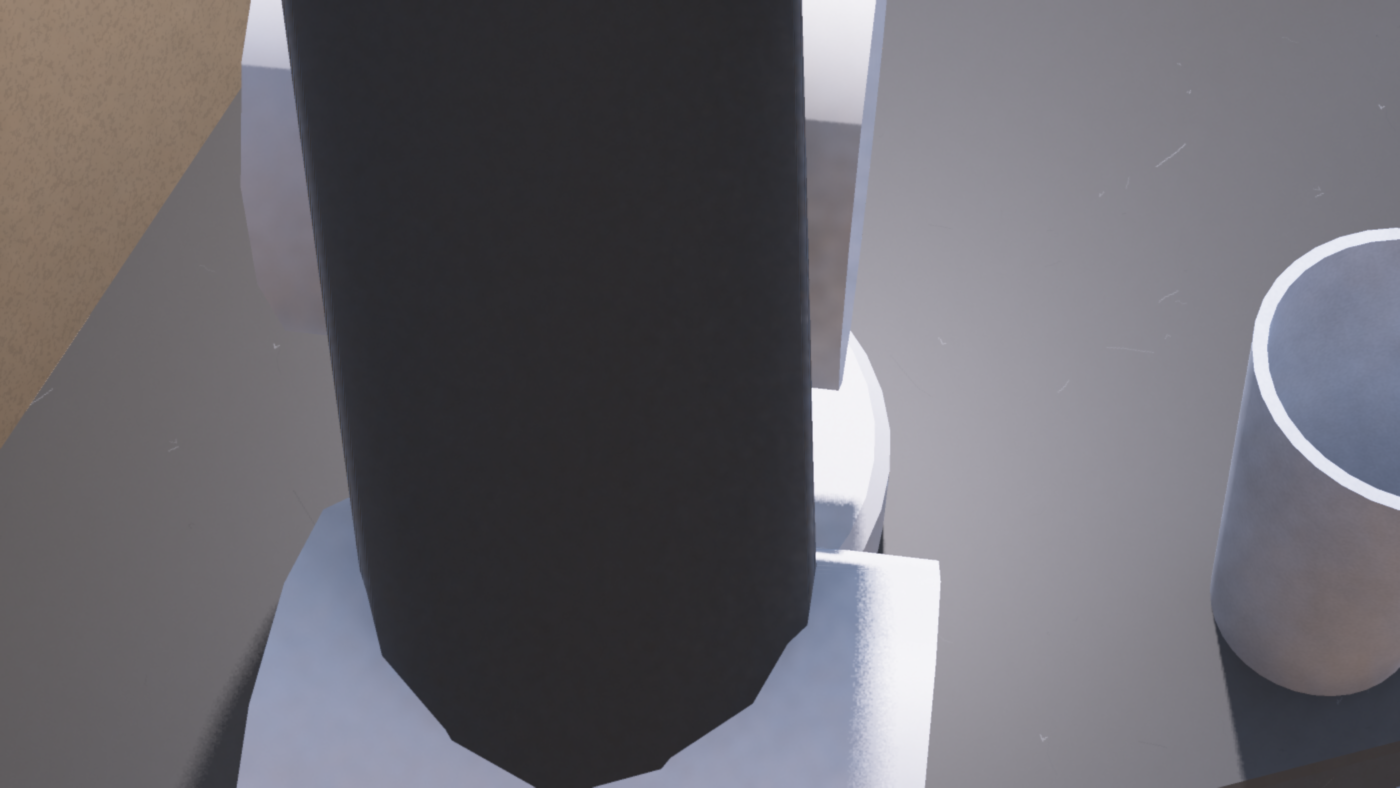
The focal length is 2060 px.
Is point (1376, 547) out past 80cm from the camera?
No.
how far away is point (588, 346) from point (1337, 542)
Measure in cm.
20.7cm.
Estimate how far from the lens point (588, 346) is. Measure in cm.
29.3cm.
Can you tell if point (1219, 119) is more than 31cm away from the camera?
Yes.
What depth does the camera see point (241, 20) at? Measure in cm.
60.4cm.
